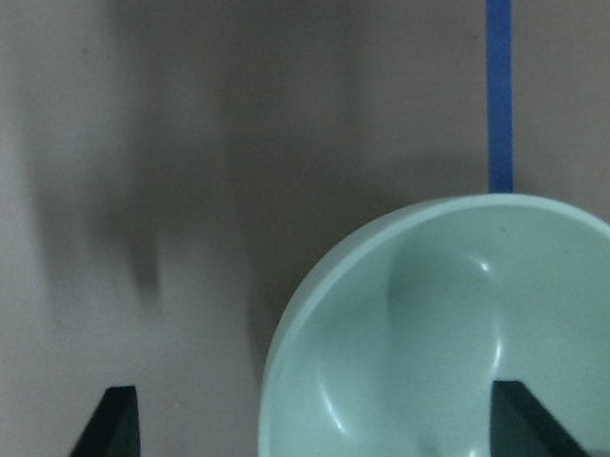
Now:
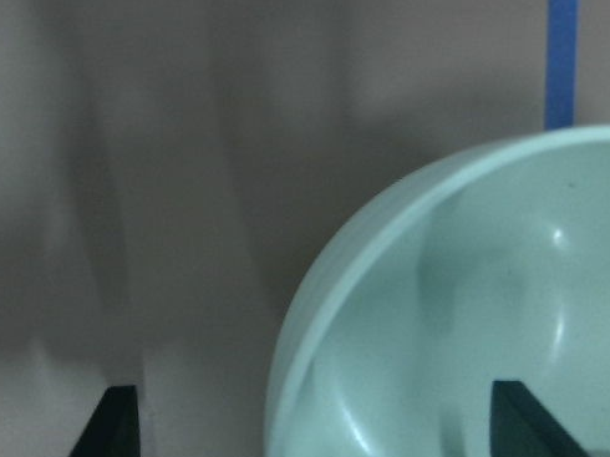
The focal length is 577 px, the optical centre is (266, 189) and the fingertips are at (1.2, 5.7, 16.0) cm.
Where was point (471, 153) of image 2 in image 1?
[429, 202]
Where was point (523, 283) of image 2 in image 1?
[473, 306]
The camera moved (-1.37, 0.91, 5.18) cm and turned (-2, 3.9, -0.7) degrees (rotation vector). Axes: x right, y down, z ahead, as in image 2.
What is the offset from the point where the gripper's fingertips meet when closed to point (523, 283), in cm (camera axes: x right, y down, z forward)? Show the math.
In image 1: (473, 306)
Lens distortion: small
With the camera's turn undone = (473, 306) rotated by (2, -3.9, 0.7) degrees = (427, 285)
Parallax in x = 427 - 523 = -96 px
Pixels from centre = 427 - 266 = 161 px
Depth = (focal length * move right - pixels from centre * move ahead) / parallax = (577 * (-1.37) - 161 * 5.18) / (-96) = (-790.49 - 833.98) / (-96) = -1624.47 / (-96) = 16.9 cm
Right of the camera = (x - centre x) * depth / focal length = (523 - 266) * 16.9 / 577 = 7.5 cm
Down from the camera = (y - centre y) * depth / focal length = (283 - 189) * 16.9 / 577 = 2.8 cm
From the fingertips = (right, down, depth) - fingertips = (7.5, 2.8, 16.9) - (1.2, 5.7, 16.0) = (6.3, -2.9, 0.9) cm
Between the fingers? no
